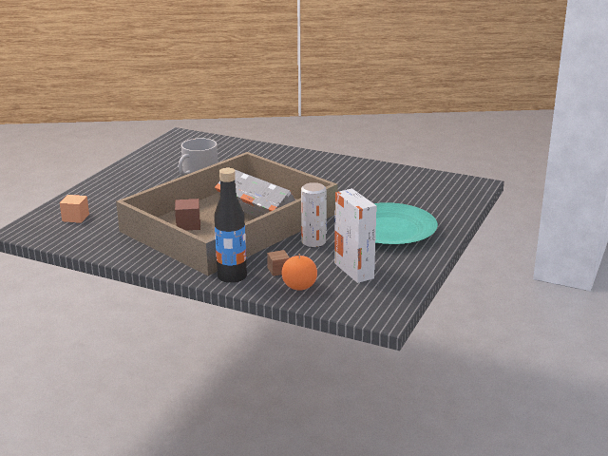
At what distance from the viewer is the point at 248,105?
14.633 ft

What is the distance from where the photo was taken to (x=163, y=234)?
1872 millimetres

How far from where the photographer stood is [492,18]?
14.235ft

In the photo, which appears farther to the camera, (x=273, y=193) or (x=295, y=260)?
(x=273, y=193)

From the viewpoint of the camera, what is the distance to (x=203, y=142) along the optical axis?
229.9 centimetres

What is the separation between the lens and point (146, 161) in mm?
2365

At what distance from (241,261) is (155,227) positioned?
23.2 cm

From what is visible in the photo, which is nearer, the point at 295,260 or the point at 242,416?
the point at 295,260

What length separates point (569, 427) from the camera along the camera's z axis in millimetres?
2308

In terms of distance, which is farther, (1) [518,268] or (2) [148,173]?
(1) [518,268]

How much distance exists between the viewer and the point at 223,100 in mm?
4439

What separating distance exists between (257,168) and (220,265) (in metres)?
0.48

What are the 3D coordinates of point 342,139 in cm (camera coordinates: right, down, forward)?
(18.2, -42.1, 420.5)

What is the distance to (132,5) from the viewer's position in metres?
4.21

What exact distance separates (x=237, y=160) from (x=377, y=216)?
39.0 cm

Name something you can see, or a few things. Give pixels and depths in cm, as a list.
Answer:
- box (354,235): 174.5 cm
- block (74,208): 202.1 cm

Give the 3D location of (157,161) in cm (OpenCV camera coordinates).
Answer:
(-39.2, -17.9, 237.1)

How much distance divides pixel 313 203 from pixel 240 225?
0.20m
